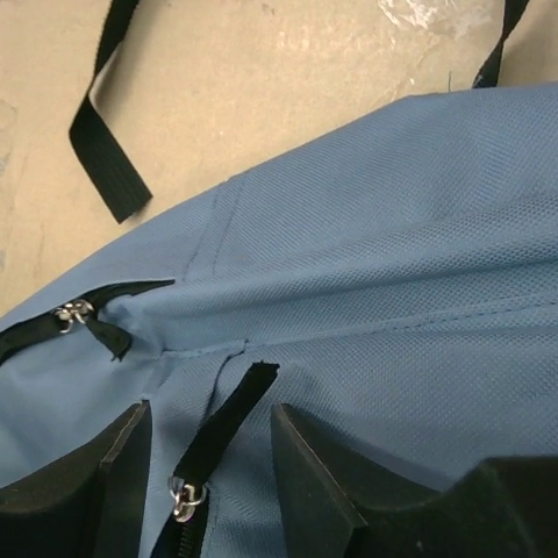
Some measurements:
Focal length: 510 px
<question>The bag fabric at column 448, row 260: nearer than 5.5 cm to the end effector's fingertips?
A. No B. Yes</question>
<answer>A</answer>
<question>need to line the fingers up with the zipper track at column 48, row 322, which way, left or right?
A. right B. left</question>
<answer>B</answer>
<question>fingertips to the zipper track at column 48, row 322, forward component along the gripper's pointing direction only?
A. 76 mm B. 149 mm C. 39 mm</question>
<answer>A</answer>
